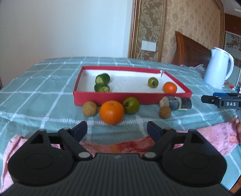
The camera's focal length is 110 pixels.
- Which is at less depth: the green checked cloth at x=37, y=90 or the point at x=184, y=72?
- the green checked cloth at x=37, y=90
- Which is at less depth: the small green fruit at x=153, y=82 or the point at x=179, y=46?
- the small green fruit at x=153, y=82
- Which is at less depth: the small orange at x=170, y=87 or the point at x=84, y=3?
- the small orange at x=170, y=87
